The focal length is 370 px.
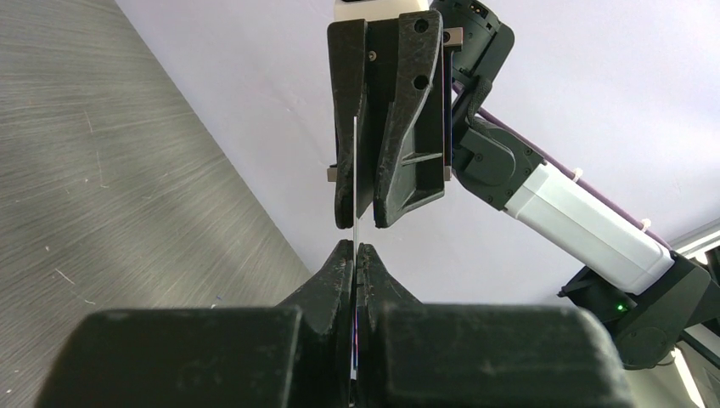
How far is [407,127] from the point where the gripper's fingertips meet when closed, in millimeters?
64

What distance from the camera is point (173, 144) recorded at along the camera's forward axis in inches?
19.61

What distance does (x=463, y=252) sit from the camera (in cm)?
71.6

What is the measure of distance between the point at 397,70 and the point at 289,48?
0.466 metres

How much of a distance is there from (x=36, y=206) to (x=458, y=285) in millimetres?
661

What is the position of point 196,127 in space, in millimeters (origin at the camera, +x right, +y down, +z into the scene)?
(-260, -126, 581)

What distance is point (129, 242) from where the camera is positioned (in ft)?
1.138

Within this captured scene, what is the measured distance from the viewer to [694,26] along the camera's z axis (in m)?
0.551

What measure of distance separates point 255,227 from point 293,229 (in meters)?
0.108

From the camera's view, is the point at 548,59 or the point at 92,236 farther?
the point at 548,59

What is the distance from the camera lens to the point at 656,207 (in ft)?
2.112

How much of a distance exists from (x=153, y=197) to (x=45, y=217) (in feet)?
0.411

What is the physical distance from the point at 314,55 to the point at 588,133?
472 millimetres

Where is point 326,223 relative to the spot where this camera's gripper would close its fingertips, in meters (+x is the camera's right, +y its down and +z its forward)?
(-0.060, 0.015, 0.539)

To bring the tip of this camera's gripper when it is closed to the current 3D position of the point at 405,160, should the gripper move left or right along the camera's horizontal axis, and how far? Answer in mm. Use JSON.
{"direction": "right", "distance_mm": 25}

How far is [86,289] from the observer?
28.6 cm

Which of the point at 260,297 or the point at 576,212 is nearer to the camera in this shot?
the point at 576,212

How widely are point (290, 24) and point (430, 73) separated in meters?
0.478

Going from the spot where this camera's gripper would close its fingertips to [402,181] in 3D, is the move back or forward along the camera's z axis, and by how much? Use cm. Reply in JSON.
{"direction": "forward", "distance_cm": 3.0}

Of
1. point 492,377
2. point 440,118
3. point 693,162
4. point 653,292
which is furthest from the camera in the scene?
point 693,162

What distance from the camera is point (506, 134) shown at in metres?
0.292

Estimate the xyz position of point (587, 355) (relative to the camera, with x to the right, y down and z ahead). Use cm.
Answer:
(2.0, 1.3, 3.2)

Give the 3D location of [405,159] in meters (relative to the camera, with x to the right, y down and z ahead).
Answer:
(0.023, -0.024, 0.186)

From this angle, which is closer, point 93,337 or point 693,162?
point 93,337

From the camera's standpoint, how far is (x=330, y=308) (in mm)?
80

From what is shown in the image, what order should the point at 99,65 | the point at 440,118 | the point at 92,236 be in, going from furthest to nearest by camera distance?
the point at 99,65, the point at 92,236, the point at 440,118

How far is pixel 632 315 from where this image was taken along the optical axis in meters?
0.347
